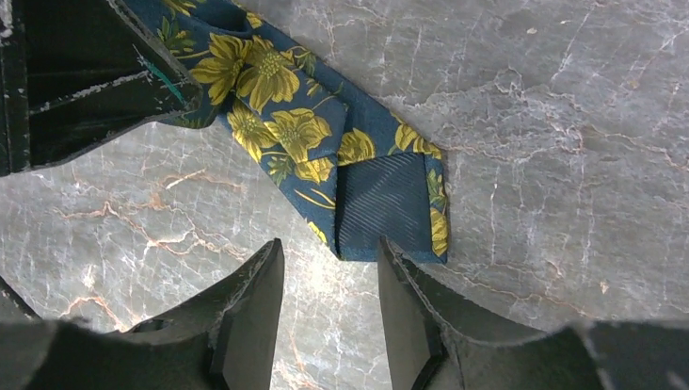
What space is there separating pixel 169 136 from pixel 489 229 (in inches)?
7.65

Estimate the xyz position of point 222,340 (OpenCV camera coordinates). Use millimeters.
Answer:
(-20, 24, 66)

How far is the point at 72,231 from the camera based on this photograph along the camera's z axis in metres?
0.287

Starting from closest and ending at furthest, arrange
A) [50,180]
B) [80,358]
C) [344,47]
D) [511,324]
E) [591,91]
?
[80,358] < [511,324] < [591,91] < [344,47] < [50,180]

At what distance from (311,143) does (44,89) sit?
102mm

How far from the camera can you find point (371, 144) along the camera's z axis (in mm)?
191

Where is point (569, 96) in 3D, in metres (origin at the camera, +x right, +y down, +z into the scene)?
(0.092, -0.040, 0.168)

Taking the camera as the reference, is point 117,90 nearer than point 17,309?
Yes

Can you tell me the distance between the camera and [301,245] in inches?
8.45

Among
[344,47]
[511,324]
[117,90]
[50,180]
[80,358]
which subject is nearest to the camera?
[80,358]

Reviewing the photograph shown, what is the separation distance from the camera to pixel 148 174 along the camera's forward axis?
25.8 centimetres

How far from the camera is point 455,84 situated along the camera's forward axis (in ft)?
0.610

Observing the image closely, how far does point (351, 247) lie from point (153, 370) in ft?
0.496

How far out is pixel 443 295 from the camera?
0.304ft

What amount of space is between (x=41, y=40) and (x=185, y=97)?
58 mm

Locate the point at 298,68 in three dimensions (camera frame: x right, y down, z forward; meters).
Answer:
(-0.023, -0.064, 0.207)

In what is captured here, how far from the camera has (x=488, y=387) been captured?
5.0 cm

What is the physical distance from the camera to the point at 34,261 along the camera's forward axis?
0.997ft

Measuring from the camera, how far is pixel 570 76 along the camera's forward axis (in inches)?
6.63

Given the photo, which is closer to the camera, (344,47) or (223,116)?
(344,47)

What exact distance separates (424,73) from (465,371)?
0.535 feet

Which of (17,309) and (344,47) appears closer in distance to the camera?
(344,47)

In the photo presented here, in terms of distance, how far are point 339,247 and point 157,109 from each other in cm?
10.0
